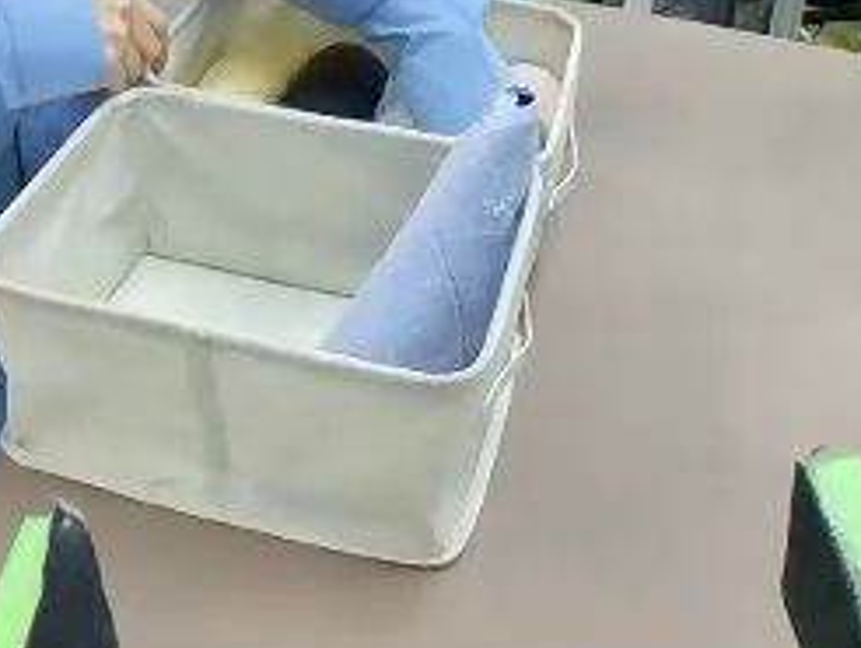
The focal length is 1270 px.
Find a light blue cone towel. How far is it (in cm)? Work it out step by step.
Location: (453, 250)
Edge pixels: (414, 210), (505, 271)
Apparent span = sqrt((505 - 414)**2 + (271 - 210)**2) = 110 px
Real span ~ 6.1 cm
Distance = focal length * real span / apparent span = 1270 * 6.1 / 110 = 70.4 cm
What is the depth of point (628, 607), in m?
0.65
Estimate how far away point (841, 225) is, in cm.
95.2
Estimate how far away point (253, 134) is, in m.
0.81
